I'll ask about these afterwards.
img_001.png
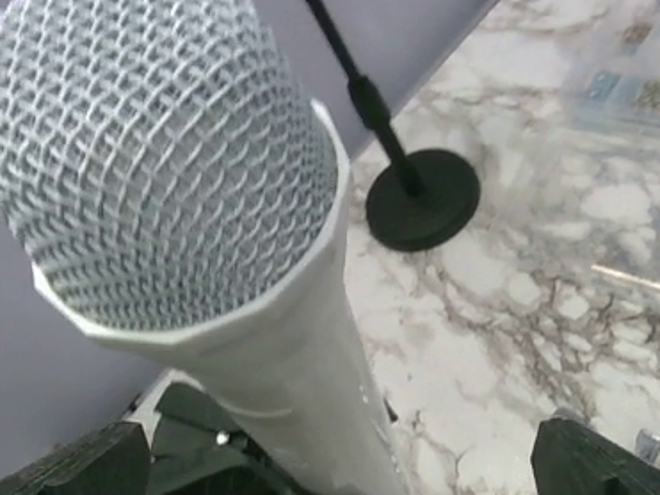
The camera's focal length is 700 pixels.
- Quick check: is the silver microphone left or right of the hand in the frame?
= left
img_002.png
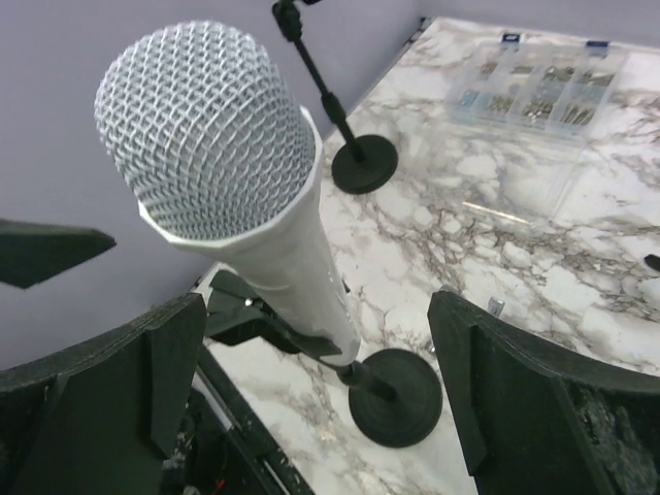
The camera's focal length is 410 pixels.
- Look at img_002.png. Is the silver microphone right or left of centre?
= left
